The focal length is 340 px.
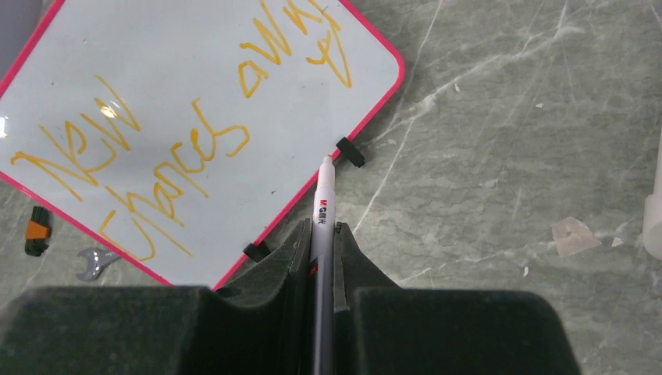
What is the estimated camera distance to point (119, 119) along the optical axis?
32.5cm

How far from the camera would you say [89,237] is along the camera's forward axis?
0.501 meters

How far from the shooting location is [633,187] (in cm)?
28.2

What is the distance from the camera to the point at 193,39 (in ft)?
1.020

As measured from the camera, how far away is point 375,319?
32mm

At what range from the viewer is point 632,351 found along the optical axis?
10.51 inches

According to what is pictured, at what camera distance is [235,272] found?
1.318 feet

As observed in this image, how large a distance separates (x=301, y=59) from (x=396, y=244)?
0.204 metres

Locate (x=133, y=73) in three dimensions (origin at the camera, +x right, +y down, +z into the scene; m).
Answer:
(-0.191, -0.106, 0.315)

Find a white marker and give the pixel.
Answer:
(324, 191)

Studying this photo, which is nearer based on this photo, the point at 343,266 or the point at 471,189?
the point at 343,266

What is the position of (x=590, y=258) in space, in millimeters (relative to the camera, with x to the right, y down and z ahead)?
(215, 62, 285)

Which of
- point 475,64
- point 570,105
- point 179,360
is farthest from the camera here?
point 475,64

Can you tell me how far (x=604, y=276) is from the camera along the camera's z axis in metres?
0.280

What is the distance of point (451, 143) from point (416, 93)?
6.6cm

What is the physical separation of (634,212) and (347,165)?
0.258 m

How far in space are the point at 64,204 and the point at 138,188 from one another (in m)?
0.078

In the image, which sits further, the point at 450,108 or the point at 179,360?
the point at 450,108
